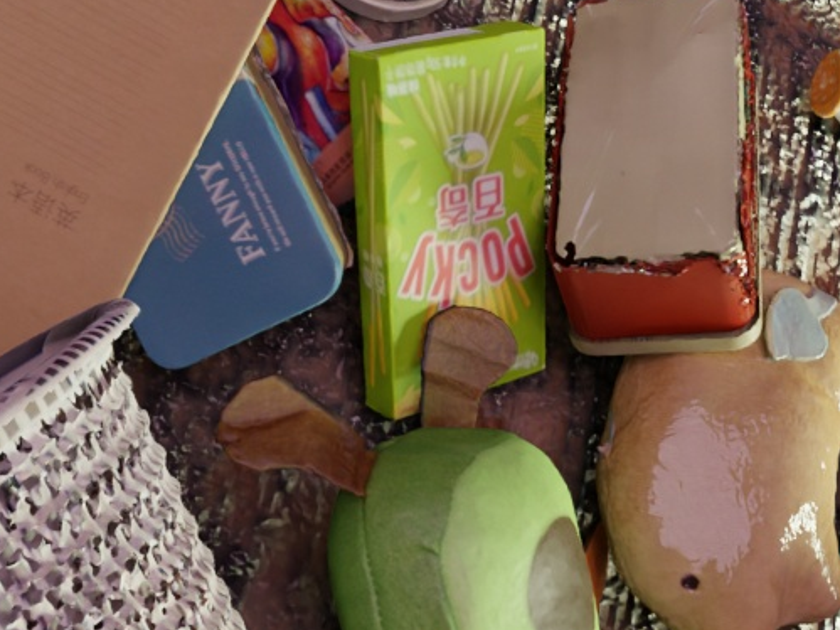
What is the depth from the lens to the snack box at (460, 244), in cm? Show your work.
Edges: (392, 40), (407, 418)
True span parallel to the image plane ≈ 15.9 cm
Apparent span = sqrt((407 - 392)^2 + (418 - 40)^2) = 378 px
Focal length ≈ 1540 px
Depth = focal length * true span / apparent span = 1540 * 15.9 / 378 = 64.8 cm
